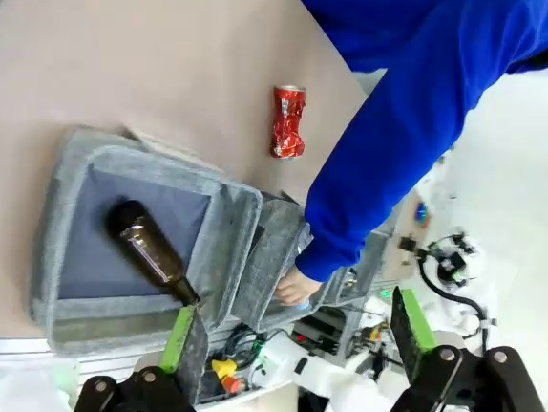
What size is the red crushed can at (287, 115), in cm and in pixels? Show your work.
Real size: about 12.1 cm
Endpoints: (287, 86), (287, 158)
Apparent size = 158 - 86 = 72 px
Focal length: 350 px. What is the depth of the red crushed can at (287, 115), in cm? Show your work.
Distance = focal length * real size / apparent size = 350 * 12.1 / 72 = 58.8 cm
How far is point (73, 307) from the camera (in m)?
0.35
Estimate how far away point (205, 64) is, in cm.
42.5
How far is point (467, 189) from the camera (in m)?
3.38
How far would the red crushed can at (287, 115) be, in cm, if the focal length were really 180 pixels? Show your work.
Distance = focal length * real size / apparent size = 180 * 12.1 / 72 = 30.2 cm
